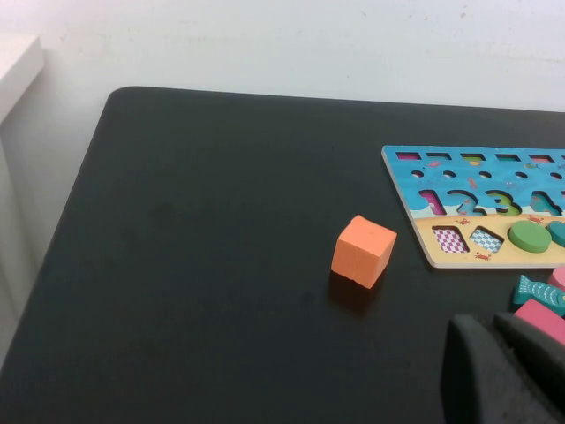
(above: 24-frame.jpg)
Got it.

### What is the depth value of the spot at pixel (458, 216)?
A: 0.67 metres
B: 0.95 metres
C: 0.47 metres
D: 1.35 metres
C

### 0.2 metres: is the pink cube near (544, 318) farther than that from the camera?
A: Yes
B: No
A

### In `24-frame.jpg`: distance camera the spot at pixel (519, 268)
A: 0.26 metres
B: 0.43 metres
B

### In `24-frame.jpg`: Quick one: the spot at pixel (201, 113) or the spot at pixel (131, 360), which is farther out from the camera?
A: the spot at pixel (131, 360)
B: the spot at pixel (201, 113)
B

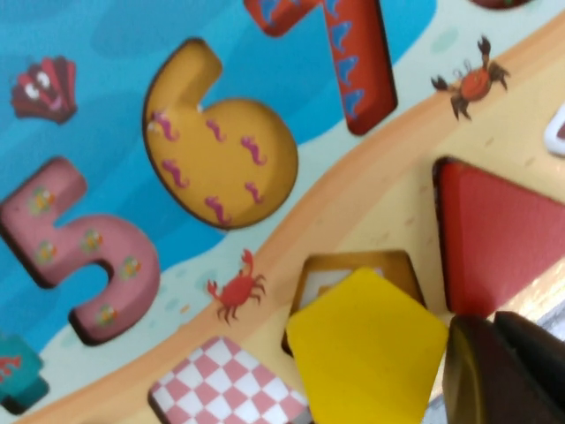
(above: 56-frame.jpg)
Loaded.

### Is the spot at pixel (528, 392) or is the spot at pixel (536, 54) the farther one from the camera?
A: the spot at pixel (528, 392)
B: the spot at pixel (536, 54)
B

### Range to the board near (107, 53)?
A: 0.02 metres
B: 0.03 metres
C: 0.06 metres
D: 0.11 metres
D

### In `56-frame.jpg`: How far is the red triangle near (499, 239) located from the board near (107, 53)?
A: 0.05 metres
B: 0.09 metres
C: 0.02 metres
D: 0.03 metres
B

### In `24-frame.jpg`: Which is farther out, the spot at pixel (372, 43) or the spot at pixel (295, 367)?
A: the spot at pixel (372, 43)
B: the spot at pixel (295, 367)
A

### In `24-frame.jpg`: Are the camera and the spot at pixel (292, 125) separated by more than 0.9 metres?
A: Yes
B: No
B

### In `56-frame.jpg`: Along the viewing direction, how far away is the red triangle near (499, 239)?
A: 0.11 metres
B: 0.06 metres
A

